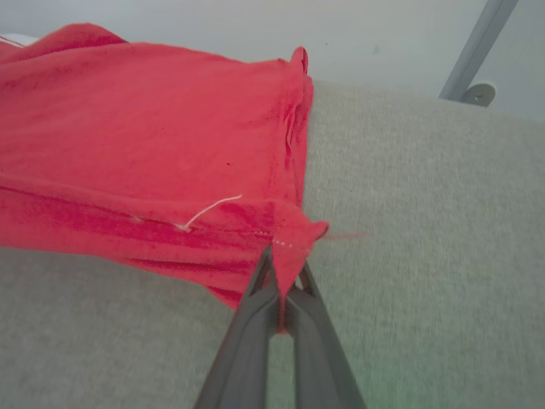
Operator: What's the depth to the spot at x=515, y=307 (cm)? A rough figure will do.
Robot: 15 centimetres
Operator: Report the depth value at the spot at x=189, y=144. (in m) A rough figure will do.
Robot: 0.20 metres
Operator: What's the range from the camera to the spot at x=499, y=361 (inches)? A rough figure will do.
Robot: 5 inches
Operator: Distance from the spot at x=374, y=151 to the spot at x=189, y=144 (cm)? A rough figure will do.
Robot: 14 centimetres
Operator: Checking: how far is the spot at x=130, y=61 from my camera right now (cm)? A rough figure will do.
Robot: 26 centimetres
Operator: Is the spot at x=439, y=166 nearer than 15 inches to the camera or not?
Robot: Yes
